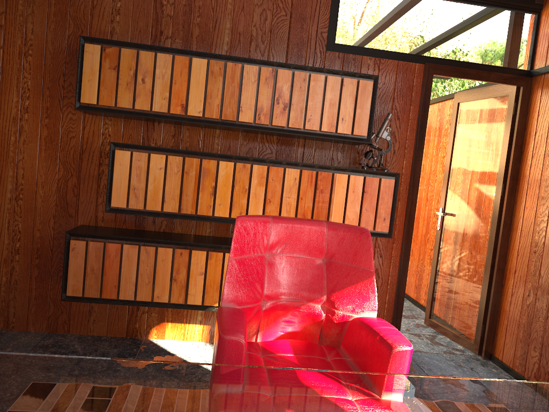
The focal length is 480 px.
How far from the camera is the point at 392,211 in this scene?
9.23ft

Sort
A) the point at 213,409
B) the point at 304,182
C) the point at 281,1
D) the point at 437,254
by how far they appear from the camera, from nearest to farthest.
1. the point at 213,409
2. the point at 304,182
3. the point at 281,1
4. the point at 437,254

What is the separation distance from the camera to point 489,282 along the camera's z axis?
331 cm

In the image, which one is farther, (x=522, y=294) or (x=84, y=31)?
(x=522, y=294)

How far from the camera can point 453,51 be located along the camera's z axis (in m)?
3.09

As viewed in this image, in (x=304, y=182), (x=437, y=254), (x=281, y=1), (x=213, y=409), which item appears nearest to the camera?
(x=213, y=409)

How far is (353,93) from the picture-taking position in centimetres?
270

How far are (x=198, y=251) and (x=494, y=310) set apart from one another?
207 cm

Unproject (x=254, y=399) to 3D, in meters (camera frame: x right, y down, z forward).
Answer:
(-0.04, 0.43, 1.07)

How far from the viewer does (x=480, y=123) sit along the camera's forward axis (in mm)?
3520

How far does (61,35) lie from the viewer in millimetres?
2791

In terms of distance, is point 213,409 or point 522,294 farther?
point 522,294

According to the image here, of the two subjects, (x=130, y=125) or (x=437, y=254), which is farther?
(x=437, y=254)

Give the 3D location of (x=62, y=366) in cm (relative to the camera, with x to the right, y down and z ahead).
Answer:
(-50, 38, 113)

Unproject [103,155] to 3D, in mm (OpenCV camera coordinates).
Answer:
(-1035, -307, 2881)

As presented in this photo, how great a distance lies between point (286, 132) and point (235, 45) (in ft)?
2.22

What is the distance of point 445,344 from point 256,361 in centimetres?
230

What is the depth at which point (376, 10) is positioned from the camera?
3.01 metres

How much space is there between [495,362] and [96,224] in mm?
2765

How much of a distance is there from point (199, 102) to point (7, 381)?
184cm

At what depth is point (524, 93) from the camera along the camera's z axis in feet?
10.3

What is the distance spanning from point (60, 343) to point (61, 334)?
0.49 ft

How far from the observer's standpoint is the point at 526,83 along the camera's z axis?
3.13 m
